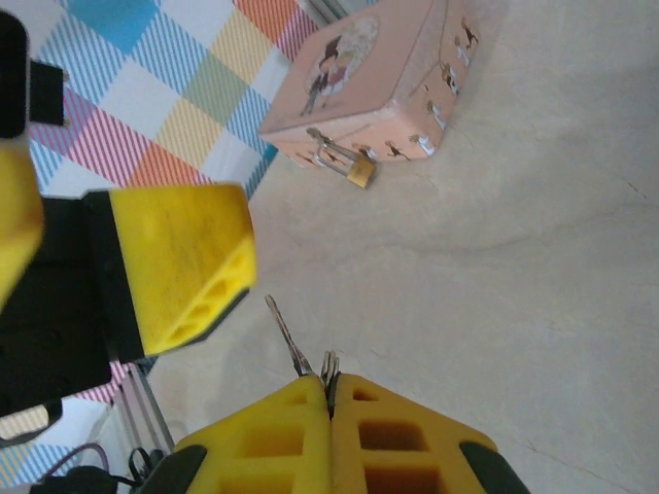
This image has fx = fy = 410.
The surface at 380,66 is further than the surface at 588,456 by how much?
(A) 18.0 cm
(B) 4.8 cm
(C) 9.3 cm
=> A
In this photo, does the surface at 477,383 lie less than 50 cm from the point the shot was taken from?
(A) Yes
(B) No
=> A
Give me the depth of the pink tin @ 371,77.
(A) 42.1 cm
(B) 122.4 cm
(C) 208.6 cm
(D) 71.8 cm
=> A
